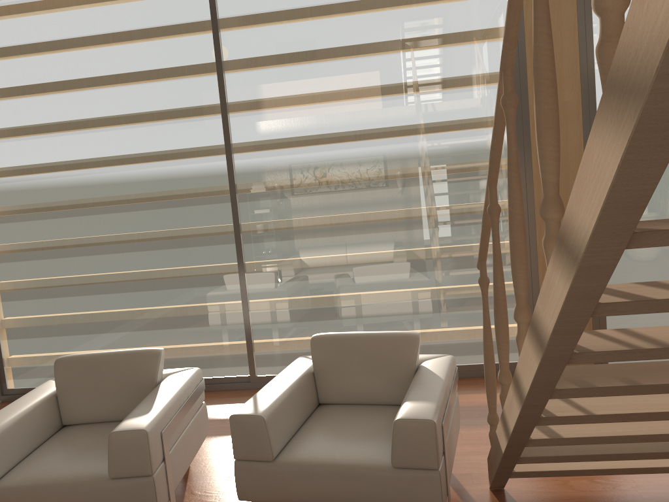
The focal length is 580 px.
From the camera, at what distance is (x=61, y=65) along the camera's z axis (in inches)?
177

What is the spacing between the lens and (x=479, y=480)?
287cm

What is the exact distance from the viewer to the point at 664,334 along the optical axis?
1551 millimetres

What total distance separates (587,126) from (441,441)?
9.07 ft

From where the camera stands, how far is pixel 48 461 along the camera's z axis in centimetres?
259

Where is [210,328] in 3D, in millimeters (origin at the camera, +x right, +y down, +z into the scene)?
(-982, 614, 4594)

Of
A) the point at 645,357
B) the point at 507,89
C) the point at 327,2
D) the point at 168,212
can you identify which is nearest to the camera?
the point at 645,357

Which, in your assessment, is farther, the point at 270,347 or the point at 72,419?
the point at 270,347

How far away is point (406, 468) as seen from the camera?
2287 mm

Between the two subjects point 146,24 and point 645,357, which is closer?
point 645,357

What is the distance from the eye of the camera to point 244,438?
8.06 feet

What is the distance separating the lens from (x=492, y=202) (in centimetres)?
215

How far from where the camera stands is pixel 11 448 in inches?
102

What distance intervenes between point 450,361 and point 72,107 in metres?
3.50

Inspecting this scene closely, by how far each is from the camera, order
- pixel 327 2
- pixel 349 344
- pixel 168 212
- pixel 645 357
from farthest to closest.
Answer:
pixel 168 212 → pixel 327 2 → pixel 349 344 → pixel 645 357

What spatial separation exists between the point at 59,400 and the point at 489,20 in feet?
12.0

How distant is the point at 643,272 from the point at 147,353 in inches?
135

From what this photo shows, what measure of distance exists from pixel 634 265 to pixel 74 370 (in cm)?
374

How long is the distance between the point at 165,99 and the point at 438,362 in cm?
292

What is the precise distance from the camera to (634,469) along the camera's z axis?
99.5 inches

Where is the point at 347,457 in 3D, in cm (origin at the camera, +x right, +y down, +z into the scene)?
(6, 85, 239)

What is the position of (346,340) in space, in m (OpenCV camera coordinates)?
(0.06, 0.46, 3.00)

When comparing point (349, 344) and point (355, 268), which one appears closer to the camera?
point (349, 344)
